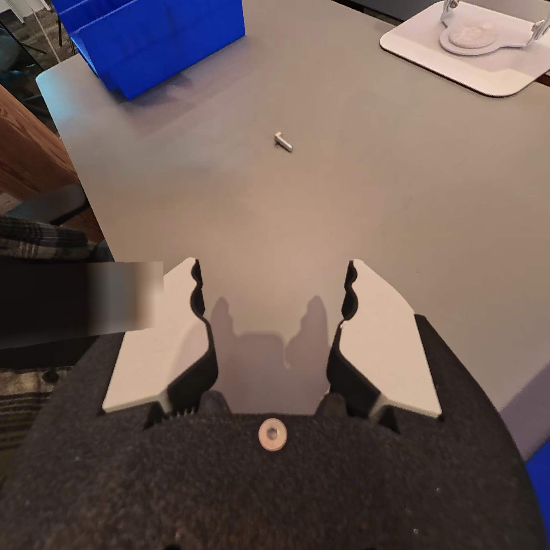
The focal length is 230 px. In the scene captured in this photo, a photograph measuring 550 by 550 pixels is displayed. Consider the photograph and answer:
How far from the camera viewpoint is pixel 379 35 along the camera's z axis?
39.1cm

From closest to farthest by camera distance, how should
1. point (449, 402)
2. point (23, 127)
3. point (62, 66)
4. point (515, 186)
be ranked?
point (449, 402)
point (515, 186)
point (62, 66)
point (23, 127)

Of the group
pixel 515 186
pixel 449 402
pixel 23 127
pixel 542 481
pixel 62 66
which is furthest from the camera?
pixel 23 127

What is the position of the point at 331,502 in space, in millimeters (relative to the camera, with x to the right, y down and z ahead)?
(10, 40, 40)

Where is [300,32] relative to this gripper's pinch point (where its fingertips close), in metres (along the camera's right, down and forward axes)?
(0.049, -0.444, 0.287)

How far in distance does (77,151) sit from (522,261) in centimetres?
62.6

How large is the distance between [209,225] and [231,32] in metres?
0.422

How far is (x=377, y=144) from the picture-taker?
0.992 ft

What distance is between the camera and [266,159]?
32.1 cm

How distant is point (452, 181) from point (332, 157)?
142 millimetres

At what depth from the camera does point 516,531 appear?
0.041 m

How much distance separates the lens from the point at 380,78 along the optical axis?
0.350m

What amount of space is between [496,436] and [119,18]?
0.575 metres

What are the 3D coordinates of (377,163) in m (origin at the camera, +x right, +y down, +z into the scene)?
(0.130, -0.141, 0.291)

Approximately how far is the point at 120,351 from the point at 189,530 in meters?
0.050

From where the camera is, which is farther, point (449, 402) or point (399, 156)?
point (399, 156)

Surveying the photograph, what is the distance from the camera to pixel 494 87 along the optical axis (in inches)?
12.02

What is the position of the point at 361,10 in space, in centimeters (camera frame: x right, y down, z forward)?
(16.7, -50.9, 44.4)

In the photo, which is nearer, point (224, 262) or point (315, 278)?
point (315, 278)

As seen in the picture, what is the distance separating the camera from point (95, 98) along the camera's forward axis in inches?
17.50

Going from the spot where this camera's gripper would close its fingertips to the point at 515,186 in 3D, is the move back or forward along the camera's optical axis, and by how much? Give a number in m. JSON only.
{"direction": "forward", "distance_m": 0.108}

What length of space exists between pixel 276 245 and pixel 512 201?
256 mm

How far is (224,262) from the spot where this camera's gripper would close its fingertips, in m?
0.138

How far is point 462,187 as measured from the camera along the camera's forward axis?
0.261 metres

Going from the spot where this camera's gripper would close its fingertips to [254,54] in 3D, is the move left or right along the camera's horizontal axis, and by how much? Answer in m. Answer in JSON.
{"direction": "left", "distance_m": 0.038}

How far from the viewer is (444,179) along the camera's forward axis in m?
0.268
